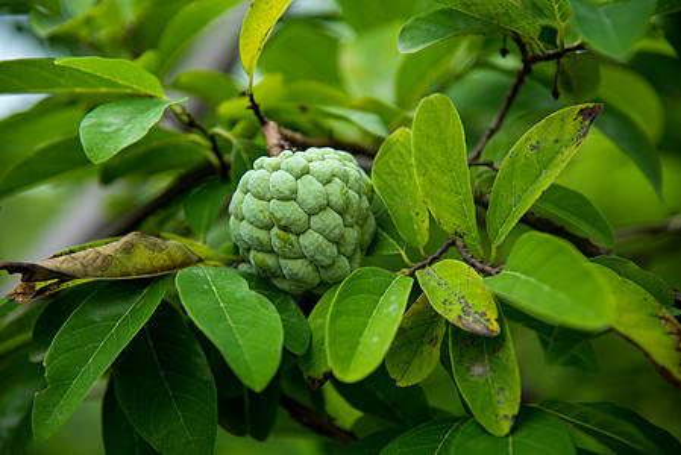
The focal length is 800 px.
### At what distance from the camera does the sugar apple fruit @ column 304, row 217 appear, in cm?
I'd estimate 39.7 cm.

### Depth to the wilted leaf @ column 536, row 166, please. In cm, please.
Maybe 37.5 cm.

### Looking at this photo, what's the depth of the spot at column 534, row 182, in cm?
About 37.3 cm.

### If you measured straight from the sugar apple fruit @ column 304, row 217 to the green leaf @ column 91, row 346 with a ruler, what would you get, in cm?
~11.9 cm

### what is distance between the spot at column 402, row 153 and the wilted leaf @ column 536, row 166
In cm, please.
Around 6.8 cm.

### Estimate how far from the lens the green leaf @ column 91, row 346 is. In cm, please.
Depth: 37.8 cm.

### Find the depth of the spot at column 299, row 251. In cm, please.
40.0 cm from the camera.

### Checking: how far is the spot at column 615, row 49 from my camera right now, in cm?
Maybe 36.8 cm.

